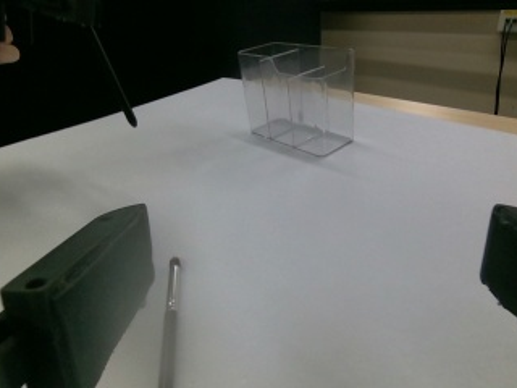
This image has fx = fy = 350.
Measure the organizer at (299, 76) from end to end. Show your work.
Physical size ~ 12.3 cm
Edges: (295, 44), (295, 147)
Size in the image = 147 - 44 = 103 px
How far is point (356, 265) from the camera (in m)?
0.239
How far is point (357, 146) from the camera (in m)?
0.392
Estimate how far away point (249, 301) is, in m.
0.222
